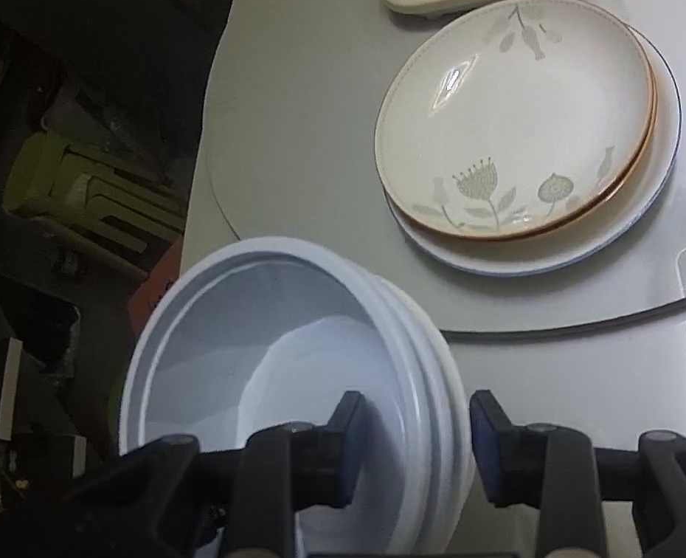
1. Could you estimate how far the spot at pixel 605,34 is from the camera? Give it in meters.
0.289 m
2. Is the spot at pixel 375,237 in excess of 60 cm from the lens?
no
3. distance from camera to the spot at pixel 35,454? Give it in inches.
51.7 in
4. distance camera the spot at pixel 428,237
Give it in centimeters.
33.2 cm
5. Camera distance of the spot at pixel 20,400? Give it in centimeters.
143.8 cm
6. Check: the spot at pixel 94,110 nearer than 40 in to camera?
no
